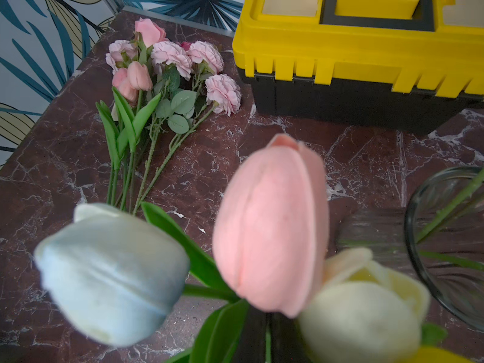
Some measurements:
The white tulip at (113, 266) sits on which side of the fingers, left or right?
The answer is left.
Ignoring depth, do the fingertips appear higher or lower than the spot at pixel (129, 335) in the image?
The fingertips are higher in the image.
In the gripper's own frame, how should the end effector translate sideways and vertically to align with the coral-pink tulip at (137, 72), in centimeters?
It's 22.6 cm to the left and 8.4 cm up in the gripper's frame.
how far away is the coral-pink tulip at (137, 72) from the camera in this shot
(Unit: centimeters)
Close to 35.1 cm.
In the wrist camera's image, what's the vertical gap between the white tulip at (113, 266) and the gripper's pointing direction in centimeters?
Should be 4.0 cm up.
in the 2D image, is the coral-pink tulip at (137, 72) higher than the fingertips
Yes.
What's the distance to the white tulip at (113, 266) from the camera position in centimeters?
Somewhere near 5.9 cm.
